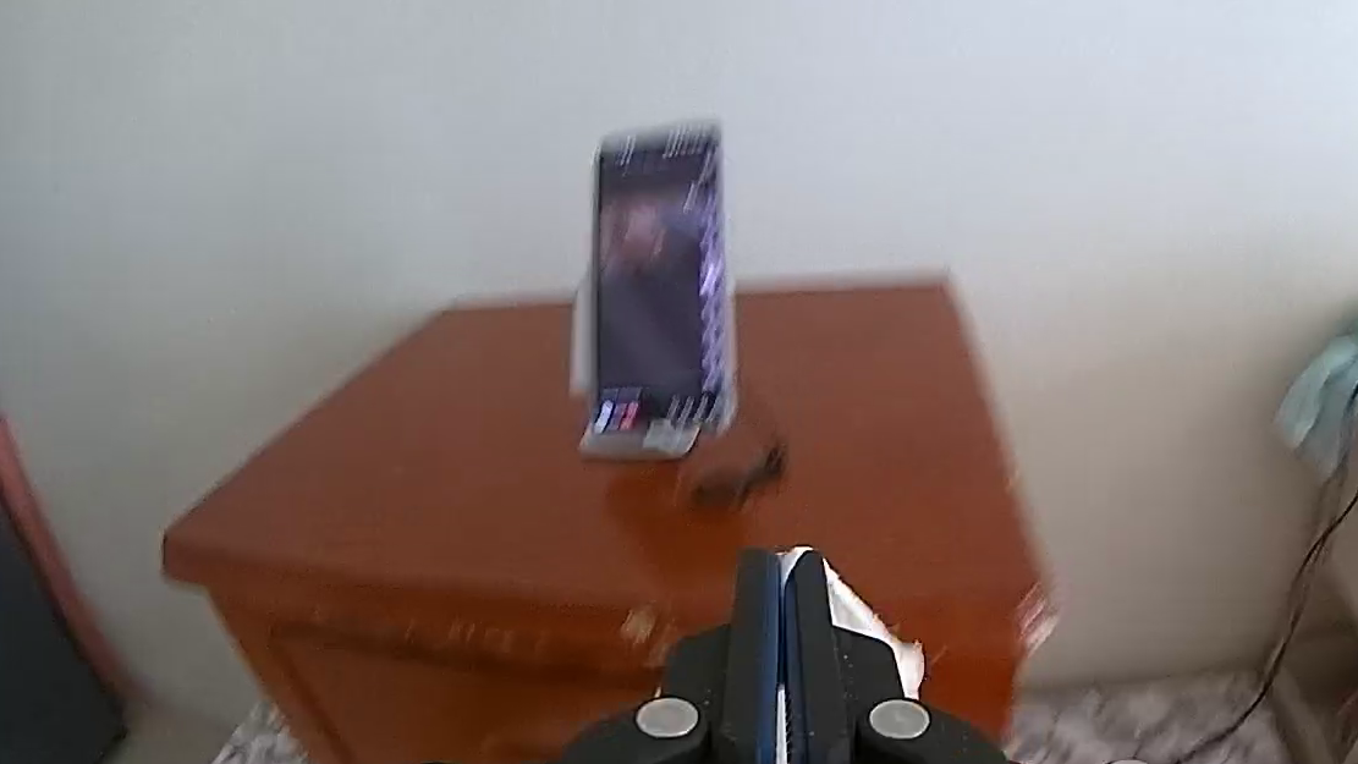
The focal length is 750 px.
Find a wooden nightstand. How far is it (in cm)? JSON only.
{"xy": [463, 488], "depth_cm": 38.1}
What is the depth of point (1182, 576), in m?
0.724
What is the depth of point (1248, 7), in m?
0.505
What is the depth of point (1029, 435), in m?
0.687
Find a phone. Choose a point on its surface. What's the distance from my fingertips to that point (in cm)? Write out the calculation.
Where the fingertips would meet: pixel (775, 574), depth ≈ 12.9 cm
Phone: pixel (659, 290), depth ≈ 40.4 cm
Forward = object depth - fingertip depth = 40.4 - 12.9 = 27.5 cm
Right of the fingertips ≈ -6.1 cm
Down from the fingertips ≈ -7.9 cm
Distance = √(forward² + right² + down²) = √(27.5² + (-6.1)² + (-7.9)²) = 29.3 cm
